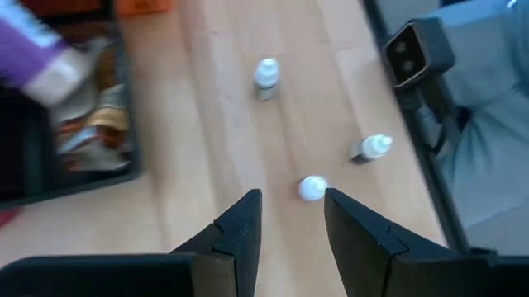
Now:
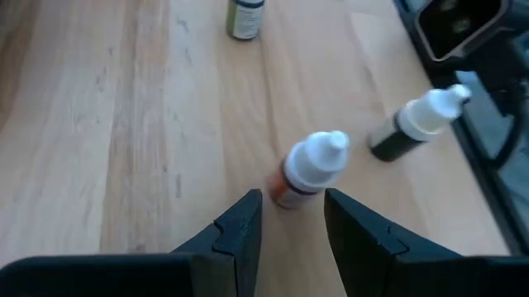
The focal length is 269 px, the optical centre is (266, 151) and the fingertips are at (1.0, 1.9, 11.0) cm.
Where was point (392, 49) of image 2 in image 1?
[367, 73]
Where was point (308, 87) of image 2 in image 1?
[309, 123]
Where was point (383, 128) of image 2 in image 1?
[356, 146]
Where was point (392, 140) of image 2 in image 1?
[359, 158]
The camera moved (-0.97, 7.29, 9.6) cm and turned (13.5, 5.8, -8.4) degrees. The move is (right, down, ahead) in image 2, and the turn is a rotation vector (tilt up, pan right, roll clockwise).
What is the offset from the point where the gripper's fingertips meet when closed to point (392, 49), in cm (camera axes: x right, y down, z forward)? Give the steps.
In image 1: (367, 73)
Lens distortion: small
Corrected for the turn = (367, 73) rotated by (-13.5, -5.8, 8.4) degrees = (339, 152)
Disparity in y = 152 − 49 = 103 px
Pixels from centre = 152 − 151 = 1 px
Depth = (focal length × move down − pixels from centre × move ahead) ÷ disparity = (269 × 7.29 − 1 × 9.6) ÷ 103 = (1961.01 − 9.6) ÷ 103 = 1951.41 ÷ 103 = 18.9 cm
Right of the camera = (x − centre x) × depth ÷ focal length = (392 − 266) × 18.9 ÷ 269 = 8.9 cm
Down from the camera = (y − centre y) × depth ÷ focal length = (49 − 151) × 18.9 ÷ 269 = -7.2 cm
Offset = (right, down, depth) − fingertips = (8.9, -7.2, 18.9) − (1.0, 1.9, 11.0) = (7.9, -9.1, 7.9) cm
Between the fingers? no
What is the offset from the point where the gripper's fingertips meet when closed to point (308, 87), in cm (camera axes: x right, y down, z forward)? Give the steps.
In image 1: (309, 123)
Lens distortion: small
Corrected for the turn = (309, 123) rotated by (-13.5, -5.8, 8.4) degrees = (281, 191)
Disparity in y = 191 − 87 = 104 px
Pixels from centre = 191 − 151 = 40 px
Depth = (focal length × move down − pixels from centre × move ahead) ÷ disparity = (269 × 7.29 − 40 × 9.6) ÷ 104 = (1961.01 − 384) ÷ 104 = 1577.01 ÷ 104 = 15.2 cm
Right of the camera = (x − centre x) × depth ÷ focal length = (308 − 266) × 15.2 ÷ 269 = 2.4 cm
Down from the camera = (y − centre y) × depth ÷ focal length = (87 − 151) × 15.2 ÷ 269 = -3.6 cm
Offset = (right, down, depth) − fingertips = (2.4, -3.6, 15.2) − (1.0, 1.9, 11.0) = (1.4, -5.5, 4.2) cm
Between the fingers? no
